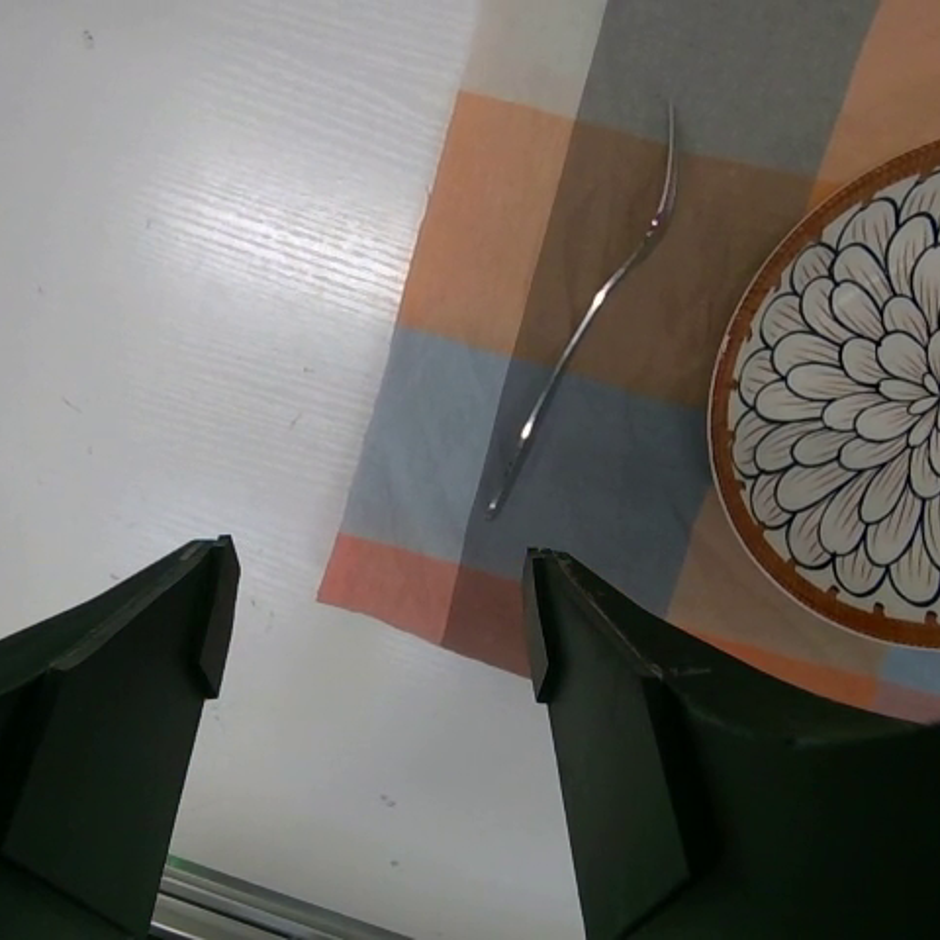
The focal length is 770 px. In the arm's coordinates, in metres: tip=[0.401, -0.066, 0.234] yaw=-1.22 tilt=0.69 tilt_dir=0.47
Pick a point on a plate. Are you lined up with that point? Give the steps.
Plate: at (872, 386)
Where the gripper would land, going straight down: (442, 423)
Error right in the picture ≈ 0.184 m
Error up in the picture ≈ 0.020 m
Picture right, in the arm's axes = (cos(yaw), sin(yaw)) = (cos(-1.22), sin(-1.22)) = (0.344, -0.939)
Picture up, in the arm's axes = (-sin(yaw), cos(yaw)) = (0.939, 0.344)
Move = error right × picture right + error up × picture up = 0.184 × (0.344, -0.939) + 0.020 × (0.939, 0.344) = (0.082, -0.166) m
Target = tip + move = (0.401, -0.066) + (0.082, -0.166) = (0.483, -0.232) m
Distance to move = √(0.082² + (-0.166)²) = 0.185 m
Lined up (within 0.02 m)? 0.185 ≥ 0.02, so no
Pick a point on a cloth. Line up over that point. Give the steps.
Cloth: at (794, 96)
Where the gripper would land, going straight down: (442, 423)
Error right in the picture ≈ 0.140 m
Error up in the picture ≈ 0.135 m
Picture right, in the arm's axes = (cos(yaw), sin(yaw)) = (cos(-1.22), sin(-1.22)) = (0.344, -0.939)
Picture up, in the arm's axes = (-sin(yaw), cos(yaw)) = (0.939, 0.344)
Move = error right × picture right + error up × picture up = 0.140 × (0.344, -0.939) + 0.135 × (0.939, 0.344) = (0.175, -0.085) m
Target = tip + move = (0.401, -0.066) + (0.175, -0.085) = (0.576, -0.151) m
Distance to move = √(0.175² + (-0.085)²) = 0.195 m
Lined up before moving (within 0.02 m)? 0.195 ≥ 0.02, so no
